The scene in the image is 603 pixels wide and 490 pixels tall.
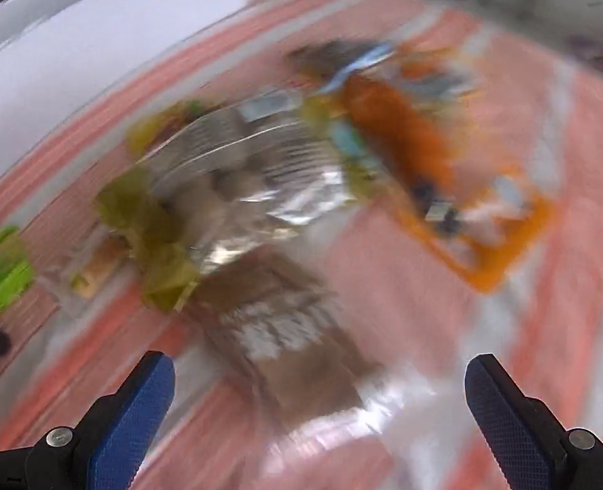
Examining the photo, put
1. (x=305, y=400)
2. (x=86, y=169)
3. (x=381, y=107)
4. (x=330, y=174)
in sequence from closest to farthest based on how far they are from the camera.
(x=305, y=400) < (x=330, y=174) < (x=381, y=107) < (x=86, y=169)

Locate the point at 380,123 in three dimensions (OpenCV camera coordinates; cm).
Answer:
(4.8, -7.5, 22.8)

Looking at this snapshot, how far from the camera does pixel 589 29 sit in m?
1.61

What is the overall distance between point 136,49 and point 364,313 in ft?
1.10

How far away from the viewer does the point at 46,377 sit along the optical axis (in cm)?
16.3

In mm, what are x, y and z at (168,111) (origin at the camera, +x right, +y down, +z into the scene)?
(-100, -100, 268)

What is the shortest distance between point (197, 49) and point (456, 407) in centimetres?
38.9

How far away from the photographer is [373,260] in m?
0.20

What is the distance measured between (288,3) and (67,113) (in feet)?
1.01

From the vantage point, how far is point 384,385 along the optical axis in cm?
14.7

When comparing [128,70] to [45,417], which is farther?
[128,70]

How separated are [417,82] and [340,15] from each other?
21.6cm

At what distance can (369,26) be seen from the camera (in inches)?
15.13

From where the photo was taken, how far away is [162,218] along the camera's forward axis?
0.488ft

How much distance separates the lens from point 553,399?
5.88 inches

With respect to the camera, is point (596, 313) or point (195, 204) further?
point (596, 313)

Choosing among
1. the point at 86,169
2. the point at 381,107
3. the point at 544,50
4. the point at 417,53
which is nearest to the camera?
the point at 381,107

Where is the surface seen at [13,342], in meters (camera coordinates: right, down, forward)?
(-0.166, 0.055, 0.174)

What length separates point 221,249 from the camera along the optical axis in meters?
0.15

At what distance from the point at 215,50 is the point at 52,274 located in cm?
27.3

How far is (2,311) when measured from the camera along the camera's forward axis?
18.6 cm

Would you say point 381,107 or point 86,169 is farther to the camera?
point 86,169

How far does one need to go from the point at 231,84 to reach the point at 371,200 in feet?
0.57
